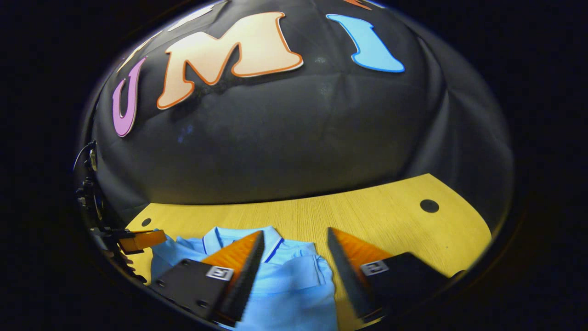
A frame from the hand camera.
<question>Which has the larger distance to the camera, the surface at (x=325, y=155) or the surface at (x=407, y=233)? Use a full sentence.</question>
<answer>Of the surface at (x=325, y=155) and the surface at (x=407, y=233), the more distant from the viewpoint is the surface at (x=325, y=155).</answer>
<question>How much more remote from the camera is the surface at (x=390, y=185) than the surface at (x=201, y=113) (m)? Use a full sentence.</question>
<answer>The range offset of the surface at (x=390, y=185) beyond the surface at (x=201, y=113) is 0.101 m.</answer>
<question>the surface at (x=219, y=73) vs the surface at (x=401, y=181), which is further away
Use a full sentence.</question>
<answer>Given the surface at (x=219, y=73) and the surface at (x=401, y=181), the farther one from the lens is the surface at (x=401, y=181).</answer>
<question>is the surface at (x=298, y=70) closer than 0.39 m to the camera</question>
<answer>yes</answer>
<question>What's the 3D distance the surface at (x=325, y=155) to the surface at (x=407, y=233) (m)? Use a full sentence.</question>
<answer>The direct distance between the surface at (x=325, y=155) and the surface at (x=407, y=233) works out to 0.255 m.</answer>
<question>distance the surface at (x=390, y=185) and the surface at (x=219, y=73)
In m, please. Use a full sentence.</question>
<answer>The distance of the surface at (x=390, y=185) from the surface at (x=219, y=73) is about 0.512 m.</answer>
